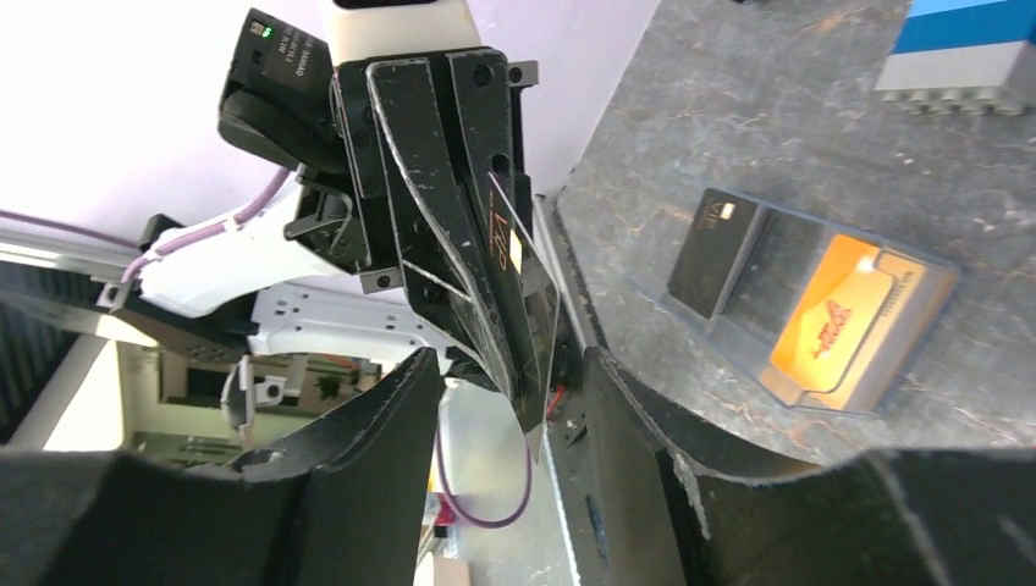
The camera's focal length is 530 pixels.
Roughly how long would you say the black card at pixel (725, 226) is (centimeters)? Round it. Reply in plain English.
8 centimeters or so.
Please tell me the depth of the black card at pixel (725, 226) as seen from the camera. Answer in centimeters. Round it. Reply in plain English.
About 37 centimeters from the camera.
